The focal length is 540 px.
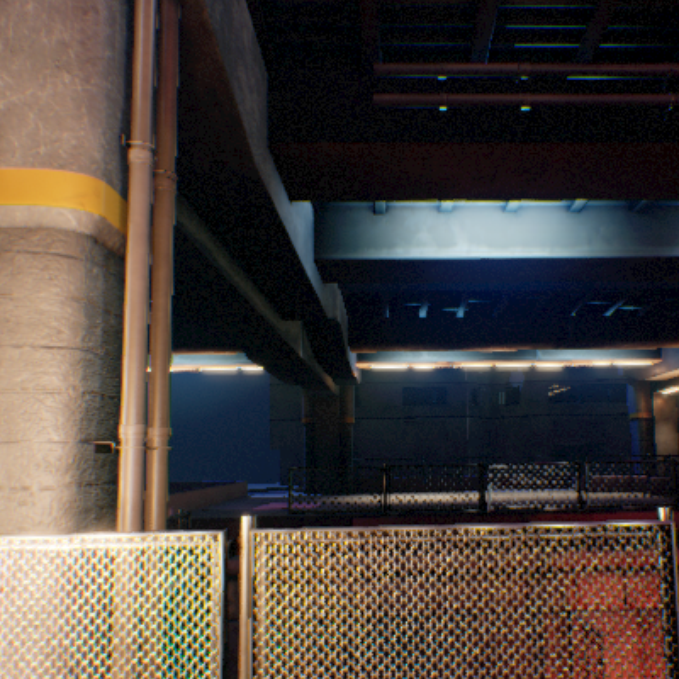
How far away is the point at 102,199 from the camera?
5307mm

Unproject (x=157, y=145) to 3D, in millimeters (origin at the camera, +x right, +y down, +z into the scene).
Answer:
(-1864, -2008, 6339)

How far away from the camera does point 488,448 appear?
46.3 metres

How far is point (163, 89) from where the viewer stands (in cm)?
642

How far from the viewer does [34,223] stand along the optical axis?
513 centimetres

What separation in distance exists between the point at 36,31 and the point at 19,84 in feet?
1.65

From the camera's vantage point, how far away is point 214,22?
7.02 metres

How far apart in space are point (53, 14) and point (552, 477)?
34.4 metres

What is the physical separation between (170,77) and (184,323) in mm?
21186

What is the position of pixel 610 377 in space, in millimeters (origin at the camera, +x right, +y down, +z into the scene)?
(23677, 3327, 44510)

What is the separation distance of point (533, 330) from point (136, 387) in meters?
22.8

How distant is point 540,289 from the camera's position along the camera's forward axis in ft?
72.2

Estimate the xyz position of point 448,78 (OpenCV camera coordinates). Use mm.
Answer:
(1950, -4397, 9679)

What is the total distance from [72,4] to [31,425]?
373cm

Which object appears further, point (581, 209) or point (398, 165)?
point (581, 209)

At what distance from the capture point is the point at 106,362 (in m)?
5.36

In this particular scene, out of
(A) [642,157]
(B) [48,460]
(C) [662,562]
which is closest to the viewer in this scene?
(C) [662,562]

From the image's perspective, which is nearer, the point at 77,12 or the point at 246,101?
the point at 77,12

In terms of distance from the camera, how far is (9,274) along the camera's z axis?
5.06 meters

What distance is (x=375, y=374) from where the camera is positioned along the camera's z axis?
1837 inches

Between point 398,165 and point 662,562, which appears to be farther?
point 398,165

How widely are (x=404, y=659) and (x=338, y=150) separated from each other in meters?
11.2

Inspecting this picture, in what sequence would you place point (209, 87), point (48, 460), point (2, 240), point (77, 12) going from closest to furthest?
point (48, 460) < point (2, 240) < point (77, 12) < point (209, 87)
